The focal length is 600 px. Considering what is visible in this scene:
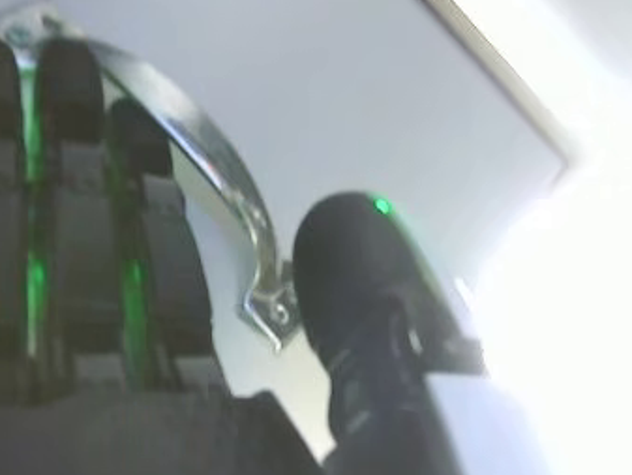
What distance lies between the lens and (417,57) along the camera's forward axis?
33.4cm

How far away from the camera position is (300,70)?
0.316 m

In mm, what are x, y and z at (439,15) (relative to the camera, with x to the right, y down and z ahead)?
(63, -114, 341)

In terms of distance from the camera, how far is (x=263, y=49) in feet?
1.025

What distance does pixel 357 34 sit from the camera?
328 millimetres

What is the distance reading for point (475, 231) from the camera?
325mm

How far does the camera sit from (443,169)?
327mm

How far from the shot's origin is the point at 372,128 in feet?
1.053

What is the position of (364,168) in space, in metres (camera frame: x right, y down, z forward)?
(0.023, -0.034, 0.316)

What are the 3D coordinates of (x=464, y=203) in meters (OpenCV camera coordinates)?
(0.074, -0.016, 0.326)

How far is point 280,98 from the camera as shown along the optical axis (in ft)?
1.015

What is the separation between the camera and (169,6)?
294 millimetres

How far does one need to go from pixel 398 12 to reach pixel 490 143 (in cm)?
8.3
